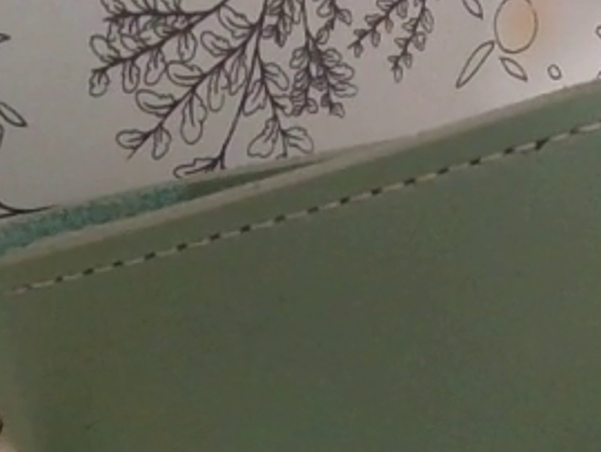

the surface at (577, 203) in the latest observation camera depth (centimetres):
8.0
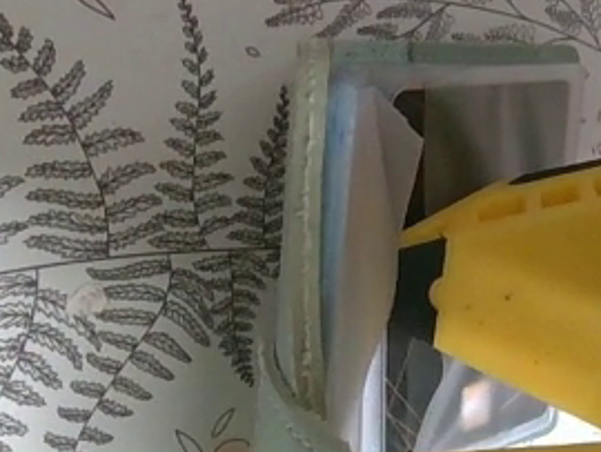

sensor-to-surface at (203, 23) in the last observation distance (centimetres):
16.5
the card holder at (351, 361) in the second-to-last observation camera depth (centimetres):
8.5
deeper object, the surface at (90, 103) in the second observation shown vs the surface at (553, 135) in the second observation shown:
surface at (553, 135) in the second observation shown
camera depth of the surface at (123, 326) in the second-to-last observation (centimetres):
8.5
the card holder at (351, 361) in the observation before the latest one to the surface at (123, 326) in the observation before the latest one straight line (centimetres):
2.2
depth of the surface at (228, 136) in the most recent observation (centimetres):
17.1
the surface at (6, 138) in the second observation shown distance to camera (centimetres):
14.7
